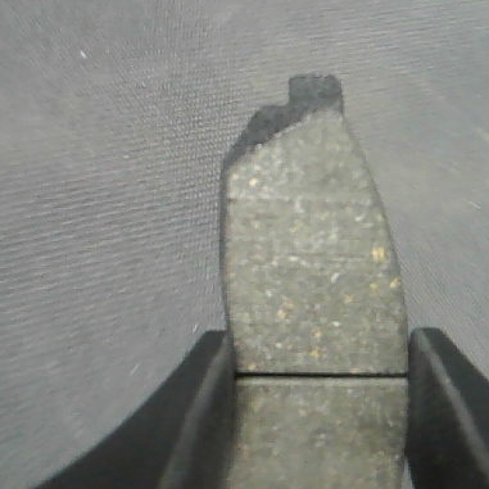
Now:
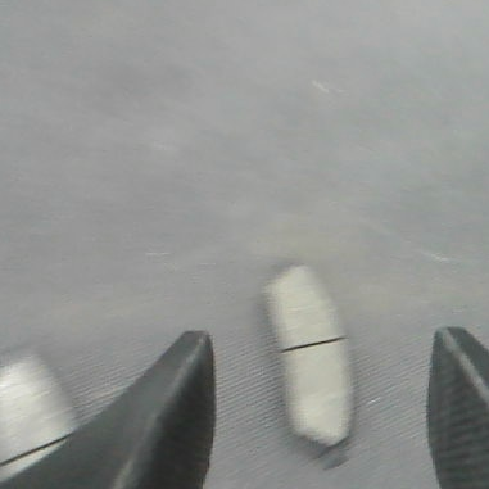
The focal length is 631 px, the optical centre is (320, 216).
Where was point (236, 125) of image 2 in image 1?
out of view
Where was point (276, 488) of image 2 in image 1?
hidden
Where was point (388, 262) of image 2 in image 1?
[430, 137]
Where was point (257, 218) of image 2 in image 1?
[247, 32]
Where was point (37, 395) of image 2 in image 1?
out of view
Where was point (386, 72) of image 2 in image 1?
out of view
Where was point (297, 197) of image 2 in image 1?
[311, 12]
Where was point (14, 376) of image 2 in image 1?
out of view
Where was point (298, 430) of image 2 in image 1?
hidden
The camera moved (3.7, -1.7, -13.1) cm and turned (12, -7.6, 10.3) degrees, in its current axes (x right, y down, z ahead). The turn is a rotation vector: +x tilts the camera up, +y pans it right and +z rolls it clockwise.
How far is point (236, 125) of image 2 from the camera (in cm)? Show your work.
In image 1: out of view, so can't triangulate
Depth by eye ≈ 43.0 cm
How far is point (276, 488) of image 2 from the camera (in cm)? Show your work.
In image 1: hidden, so can't triangulate
Depth by eye ≈ 31.9 cm
